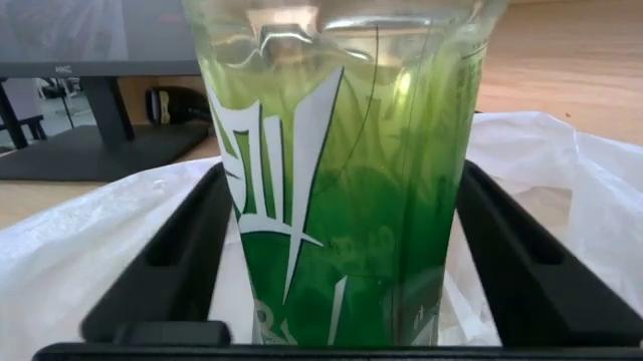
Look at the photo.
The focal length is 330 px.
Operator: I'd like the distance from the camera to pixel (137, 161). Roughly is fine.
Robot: about 40cm
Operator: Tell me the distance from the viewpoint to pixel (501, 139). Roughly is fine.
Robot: about 21cm
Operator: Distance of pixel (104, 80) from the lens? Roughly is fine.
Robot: about 41cm
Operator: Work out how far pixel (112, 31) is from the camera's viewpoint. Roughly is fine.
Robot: about 38cm
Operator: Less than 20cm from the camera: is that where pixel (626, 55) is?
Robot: no
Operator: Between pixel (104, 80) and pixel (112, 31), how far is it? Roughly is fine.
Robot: about 7cm
